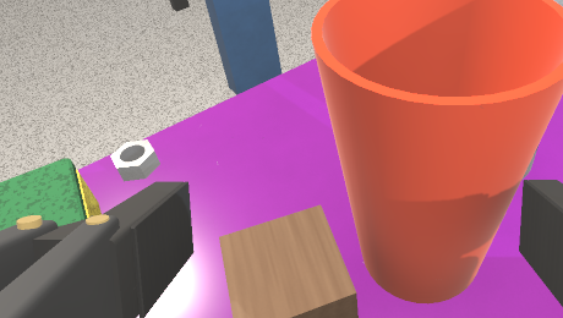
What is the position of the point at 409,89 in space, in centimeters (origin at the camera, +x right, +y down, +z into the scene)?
(4.9, -2.7, 16.7)

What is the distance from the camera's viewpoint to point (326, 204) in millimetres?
216

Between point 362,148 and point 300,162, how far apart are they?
0.121m

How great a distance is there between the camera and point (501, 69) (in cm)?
14.2

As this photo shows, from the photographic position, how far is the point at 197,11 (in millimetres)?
2144

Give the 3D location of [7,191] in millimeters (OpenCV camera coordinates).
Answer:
(-110, 12, 208)

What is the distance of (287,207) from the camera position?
21.9cm

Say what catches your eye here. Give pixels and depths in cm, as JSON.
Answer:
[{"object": "nut", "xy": [137, 166], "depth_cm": 24.2}, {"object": "block", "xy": [289, 274], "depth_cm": 15.1}, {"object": "cup", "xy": [433, 147], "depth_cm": 10.3}]

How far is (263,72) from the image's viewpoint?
5.315 feet

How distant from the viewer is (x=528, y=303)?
0.166 meters

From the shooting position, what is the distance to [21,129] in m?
1.661

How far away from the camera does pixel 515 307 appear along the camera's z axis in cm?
16.6
